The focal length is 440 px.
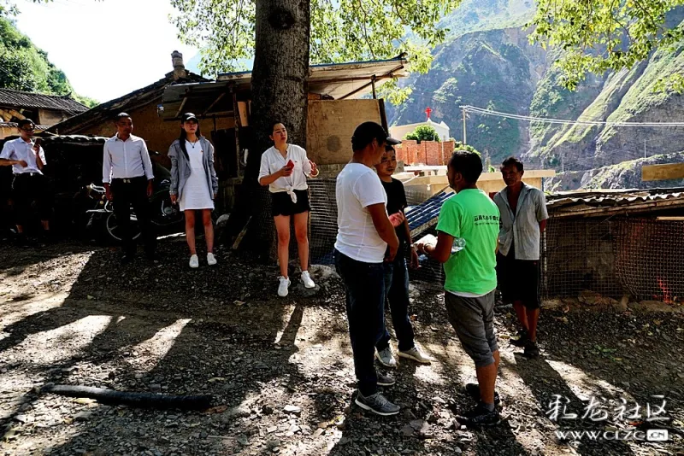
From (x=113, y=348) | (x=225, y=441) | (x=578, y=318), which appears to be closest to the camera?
(x=225, y=441)

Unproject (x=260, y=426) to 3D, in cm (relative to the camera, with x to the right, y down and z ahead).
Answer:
(-52, 127, 280)

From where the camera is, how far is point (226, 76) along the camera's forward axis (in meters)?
7.68

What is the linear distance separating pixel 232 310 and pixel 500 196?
10.3 feet

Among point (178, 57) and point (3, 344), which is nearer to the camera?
point (3, 344)

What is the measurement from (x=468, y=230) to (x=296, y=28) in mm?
4190

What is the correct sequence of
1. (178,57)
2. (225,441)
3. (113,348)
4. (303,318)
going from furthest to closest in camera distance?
(178,57) > (303,318) > (113,348) > (225,441)

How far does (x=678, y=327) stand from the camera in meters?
5.55

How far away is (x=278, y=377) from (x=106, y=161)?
154 inches

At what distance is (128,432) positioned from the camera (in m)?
2.64

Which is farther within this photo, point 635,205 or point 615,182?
point 615,182

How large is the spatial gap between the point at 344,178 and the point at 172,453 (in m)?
1.89

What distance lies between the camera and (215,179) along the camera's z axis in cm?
576

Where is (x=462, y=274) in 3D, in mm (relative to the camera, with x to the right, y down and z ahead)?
(794, 308, 2893)

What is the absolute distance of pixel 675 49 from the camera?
903 centimetres

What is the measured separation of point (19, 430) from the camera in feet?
8.59

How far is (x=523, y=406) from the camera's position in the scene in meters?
3.41

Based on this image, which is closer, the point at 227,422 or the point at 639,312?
the point at 227,422

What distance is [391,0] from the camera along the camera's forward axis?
1067 cm

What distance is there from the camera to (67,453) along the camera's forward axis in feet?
7.97

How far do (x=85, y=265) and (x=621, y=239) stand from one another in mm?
7417

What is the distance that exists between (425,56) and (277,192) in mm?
8751

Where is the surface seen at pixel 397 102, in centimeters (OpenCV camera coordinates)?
(165, -375, 1309)
